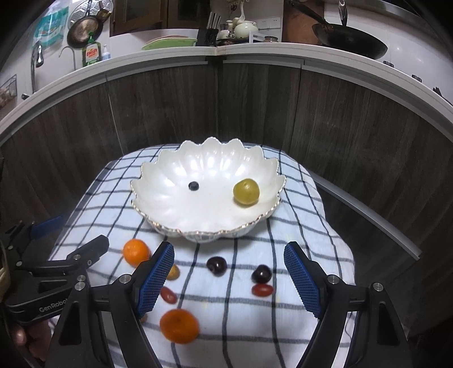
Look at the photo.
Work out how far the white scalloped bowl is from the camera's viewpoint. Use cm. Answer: 31.0 centimeters
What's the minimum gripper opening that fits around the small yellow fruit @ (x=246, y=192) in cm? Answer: 4.7 centimeters
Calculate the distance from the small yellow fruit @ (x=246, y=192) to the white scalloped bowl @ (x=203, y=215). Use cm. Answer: 8.6 centimeters
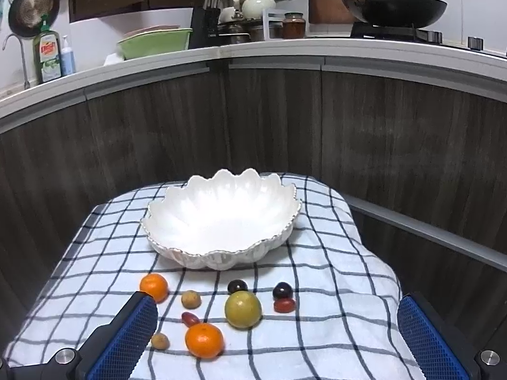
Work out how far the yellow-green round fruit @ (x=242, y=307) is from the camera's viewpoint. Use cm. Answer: 34.4 centimeters
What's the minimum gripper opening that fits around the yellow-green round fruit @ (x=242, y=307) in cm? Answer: 4.6 centimeters
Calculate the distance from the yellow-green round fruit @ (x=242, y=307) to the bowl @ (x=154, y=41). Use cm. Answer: 101.1 centimeters
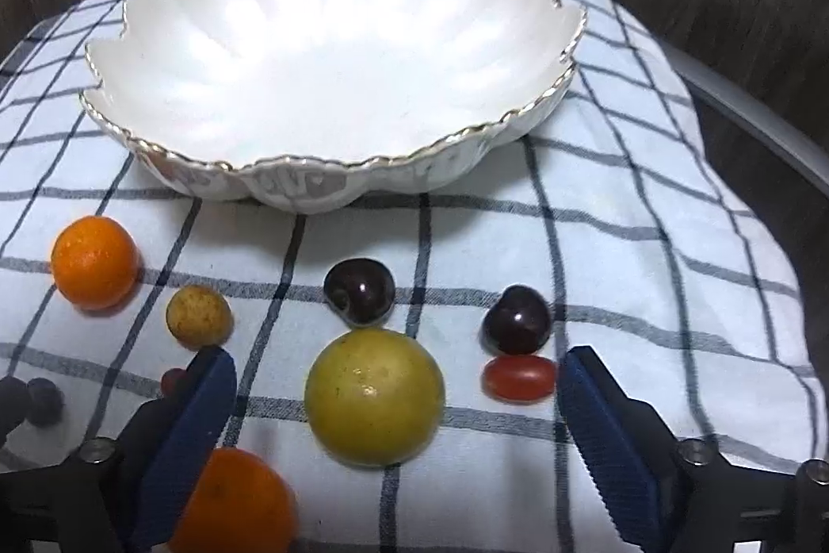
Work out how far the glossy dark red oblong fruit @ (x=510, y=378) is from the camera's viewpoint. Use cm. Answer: 16.8 centimeters
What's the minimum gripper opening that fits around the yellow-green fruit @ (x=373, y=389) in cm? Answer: 4.5 centimeters
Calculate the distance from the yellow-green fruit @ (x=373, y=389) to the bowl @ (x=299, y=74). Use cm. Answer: 22.2 centimeters
